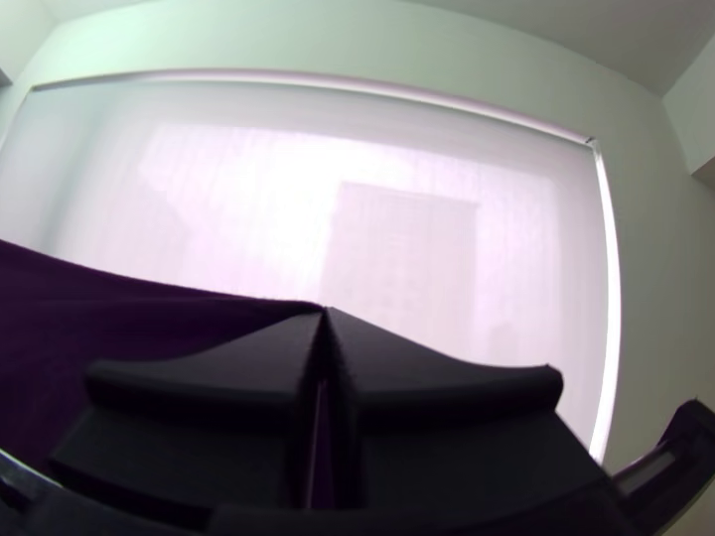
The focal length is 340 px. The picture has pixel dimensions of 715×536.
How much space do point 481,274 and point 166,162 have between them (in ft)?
2.324

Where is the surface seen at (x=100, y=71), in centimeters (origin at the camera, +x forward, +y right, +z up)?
(66.4, -75.1, 55.9)

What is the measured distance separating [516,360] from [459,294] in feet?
0.616

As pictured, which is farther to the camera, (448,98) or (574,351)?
(448,98)

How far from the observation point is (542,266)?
2.167 ft

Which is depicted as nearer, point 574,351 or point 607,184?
point 574,351

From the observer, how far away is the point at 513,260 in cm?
65.7

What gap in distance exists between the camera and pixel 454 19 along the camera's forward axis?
0.779m

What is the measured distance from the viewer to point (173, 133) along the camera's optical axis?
657 millimetres

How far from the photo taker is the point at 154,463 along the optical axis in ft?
0.100

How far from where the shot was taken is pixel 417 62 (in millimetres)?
727

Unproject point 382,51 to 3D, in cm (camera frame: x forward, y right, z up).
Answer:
(72.5, 7.4, 53.5)

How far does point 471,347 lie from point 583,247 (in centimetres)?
37.6

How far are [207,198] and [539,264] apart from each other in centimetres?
71.1

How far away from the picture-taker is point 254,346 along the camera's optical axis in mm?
65

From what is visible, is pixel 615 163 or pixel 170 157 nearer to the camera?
pixel 170 157

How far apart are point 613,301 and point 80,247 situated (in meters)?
1.243

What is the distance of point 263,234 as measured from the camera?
0.628 m

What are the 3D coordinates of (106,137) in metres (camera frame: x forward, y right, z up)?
(0.642, -0.631, 0.315)

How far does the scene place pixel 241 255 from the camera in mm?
617

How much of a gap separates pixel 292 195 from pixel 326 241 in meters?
0.116
